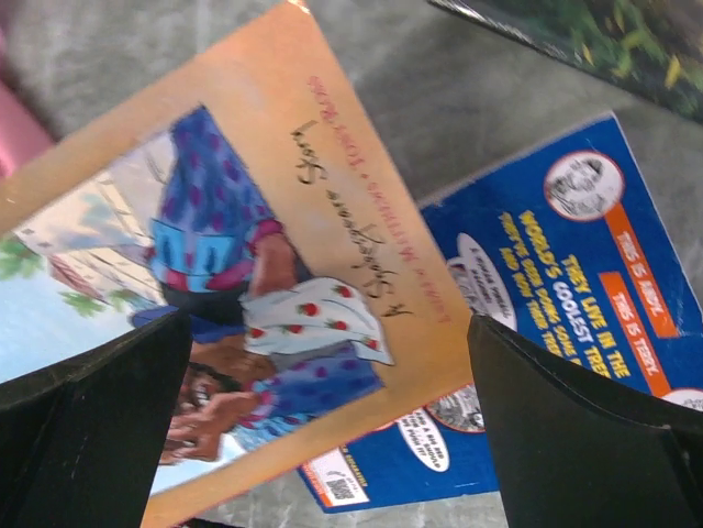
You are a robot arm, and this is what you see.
I want to know how far the blue book at (575,275) is from the camera. (in cm) Just the number. 16.9
Please tell me the depth of the dark green book at (662,55) as seen from the camera. (in cm) Just the number. 15.1
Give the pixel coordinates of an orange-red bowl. not found
